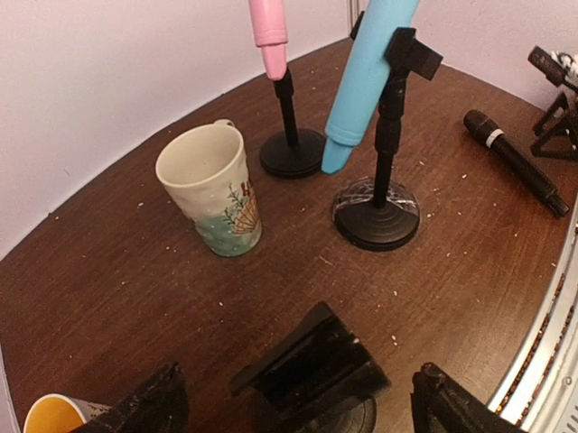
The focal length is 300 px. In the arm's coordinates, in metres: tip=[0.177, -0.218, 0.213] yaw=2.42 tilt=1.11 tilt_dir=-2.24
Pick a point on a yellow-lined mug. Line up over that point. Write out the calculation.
Yellow-lined mug: pixel (73, 410)
Going straight down, the gripper lands at: (305, 391)
Offset right in the image ~ -0.195 m
Offset up in the image ~ -0.029 m
Image right, in the arm's axes = (cos(yaw), sin(yaw)) = (cos(2.42), sin(2.42)) = (-0.751, 0.661)
Image up, in the arm's axes = (-sin(yaw), cos(yaw)) = (-0.661, -0.751)
Move = offset right * image right + offset up * image up = -0.195 * (-0.751, 0.661) + (-0.029) * (-0.661, -0.751) = (0.166, -0.107) m
New position = tip + move = (0.177, -0.218) + (0.166, -0.107) = (0.343, -0.325) m
Distance to move = sqrt(0.166**2 + (-0.107)**2) = 0.197 m
Lined up before moving (within 0.02 m)? 0.197 >= 0.02, so no
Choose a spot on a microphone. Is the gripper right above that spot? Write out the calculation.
Microphone: pixel (366, 74)
Going straight down, the gripper lands at: (305, 391)
Offset right in the image ~ 0.050 m
Offset up in the image ~ 0.190 m
Image right, in the arm's axes = (cos(yaw), sin(yaw)) = (cos(2.42), sin(2.42)) = (-0.751, 0.661)
Image up, in the arm's axes = (-sin(yaw), cos(yaw)) = (-0.661, -0.751)
Move = offset right * image right + offset up * image up = 0.050 * (-0.751, 0.661) + 0.190 * (-0.661, -0.751) = (-0.163, -0.110) m
New position = tip + move = (0.177, -0.218) + (-0.163, -0.110) = (0.014, -0.328) m
Distance to move = sqrt((-0.163)**2 + (-0.110)**2) = 0.197 m
Lined up (within 0.02 m)? 0.197 >= 0.02, so no
